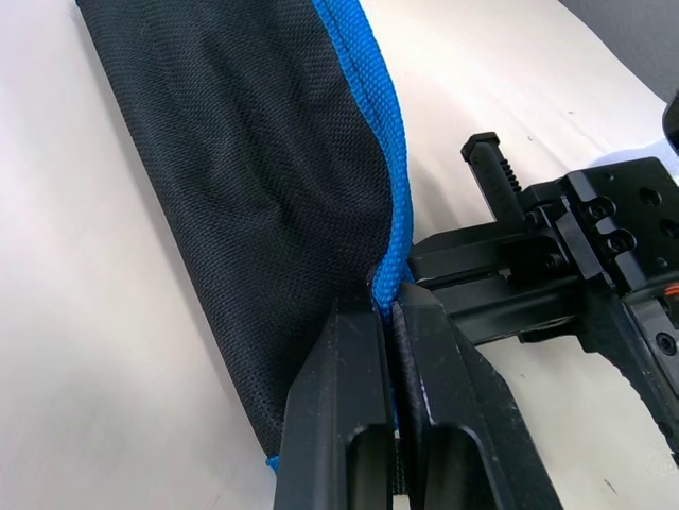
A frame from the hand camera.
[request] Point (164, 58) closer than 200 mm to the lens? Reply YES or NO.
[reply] YES
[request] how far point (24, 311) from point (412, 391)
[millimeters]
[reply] About 95 mm
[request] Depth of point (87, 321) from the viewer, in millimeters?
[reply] About 105 mm
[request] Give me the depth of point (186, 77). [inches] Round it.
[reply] About 5 in
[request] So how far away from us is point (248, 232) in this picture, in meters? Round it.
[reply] About 0.11 m
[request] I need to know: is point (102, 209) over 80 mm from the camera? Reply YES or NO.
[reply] YES
